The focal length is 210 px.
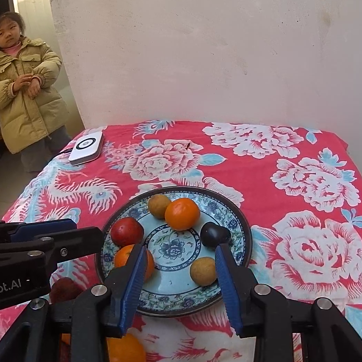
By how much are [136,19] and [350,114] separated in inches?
17.15

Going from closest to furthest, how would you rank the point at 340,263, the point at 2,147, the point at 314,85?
the point at 340,263
the point at 314,85
the point at 2,147

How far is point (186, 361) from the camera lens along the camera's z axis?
11.3 centimetres

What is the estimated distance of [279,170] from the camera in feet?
0.88

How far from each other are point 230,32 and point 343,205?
30.9 cm

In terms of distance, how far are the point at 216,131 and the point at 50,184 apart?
30.8 centimetres

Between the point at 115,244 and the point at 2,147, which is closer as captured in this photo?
the point at 115,244

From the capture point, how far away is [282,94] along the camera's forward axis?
1.073 feet

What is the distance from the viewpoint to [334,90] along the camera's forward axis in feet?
0.94

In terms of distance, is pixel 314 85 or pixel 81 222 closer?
pixel 81 222

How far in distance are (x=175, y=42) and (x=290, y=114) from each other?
242 millimetres

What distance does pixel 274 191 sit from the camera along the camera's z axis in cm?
24.0

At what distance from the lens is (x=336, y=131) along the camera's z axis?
0.33m

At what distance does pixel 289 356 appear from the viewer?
1.57 inches

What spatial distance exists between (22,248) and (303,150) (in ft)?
1.19

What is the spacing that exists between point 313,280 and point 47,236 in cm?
20.7

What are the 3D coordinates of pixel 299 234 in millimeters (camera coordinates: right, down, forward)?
(120, 53, 187)

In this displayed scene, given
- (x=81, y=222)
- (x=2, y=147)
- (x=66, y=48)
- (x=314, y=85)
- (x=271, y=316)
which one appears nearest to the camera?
(x=271, y=316)

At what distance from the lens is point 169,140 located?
0.36 metres

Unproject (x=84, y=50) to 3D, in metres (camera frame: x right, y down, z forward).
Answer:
(-0.196, -0.272, 0.345)

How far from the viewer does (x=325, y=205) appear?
20.8 cm

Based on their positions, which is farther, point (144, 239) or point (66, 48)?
point (66, 48)

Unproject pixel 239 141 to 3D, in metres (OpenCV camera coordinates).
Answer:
(0.097, -0.067, 0.341)
